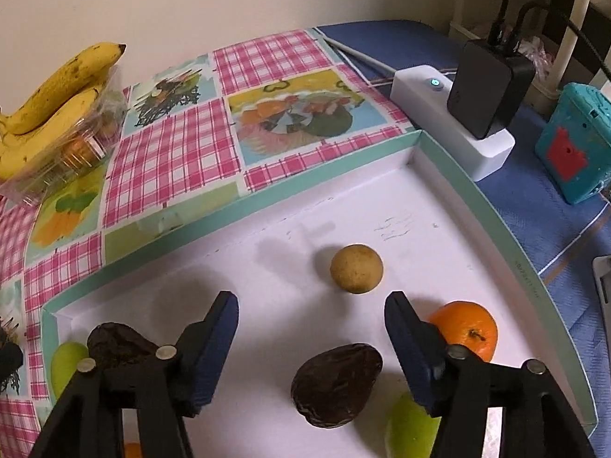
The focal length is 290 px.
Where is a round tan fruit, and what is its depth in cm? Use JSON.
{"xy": [355, 268], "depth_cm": 13.6}
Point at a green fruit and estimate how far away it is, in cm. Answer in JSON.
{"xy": [411, 438], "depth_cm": 8.6}
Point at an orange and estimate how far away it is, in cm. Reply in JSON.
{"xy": [469, 329], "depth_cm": 10.5}
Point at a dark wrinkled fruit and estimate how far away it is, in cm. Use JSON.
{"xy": [336, 388], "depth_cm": 10.3}
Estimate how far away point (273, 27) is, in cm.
32.0
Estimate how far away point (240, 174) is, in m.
0.193
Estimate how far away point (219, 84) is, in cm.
27.3
